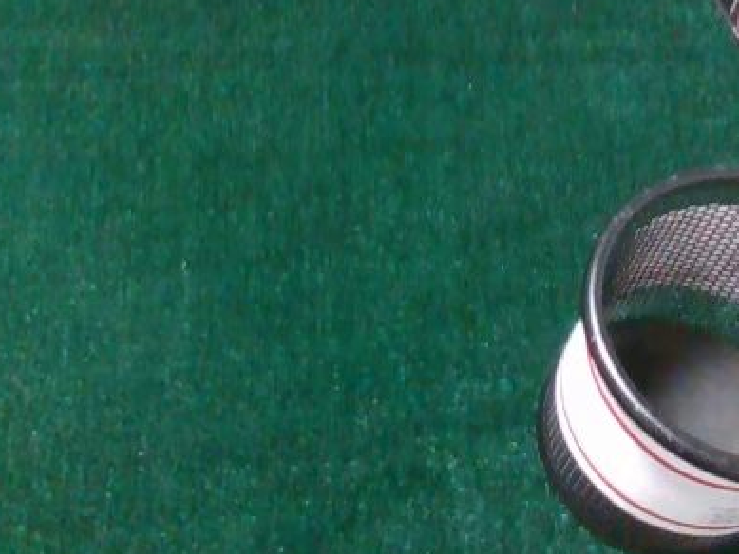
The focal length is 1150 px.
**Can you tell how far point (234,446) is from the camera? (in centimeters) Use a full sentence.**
The estimated depth of point (234,446) from the camera is 36.8 cm.

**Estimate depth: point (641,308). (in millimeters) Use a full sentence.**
Measured from the camera, point (641,308) is 376 mm away.

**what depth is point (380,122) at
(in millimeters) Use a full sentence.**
Point (380,122) has a depth from the camera of 427 mm.

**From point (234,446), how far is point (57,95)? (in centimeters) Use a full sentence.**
The distance of point (234,446) from point (57,95) is about 15.2 cm.

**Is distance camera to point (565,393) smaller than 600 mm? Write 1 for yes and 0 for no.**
1

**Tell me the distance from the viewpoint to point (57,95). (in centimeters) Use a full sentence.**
Point (57,95) has a depth from the camera of 42.6 cm.

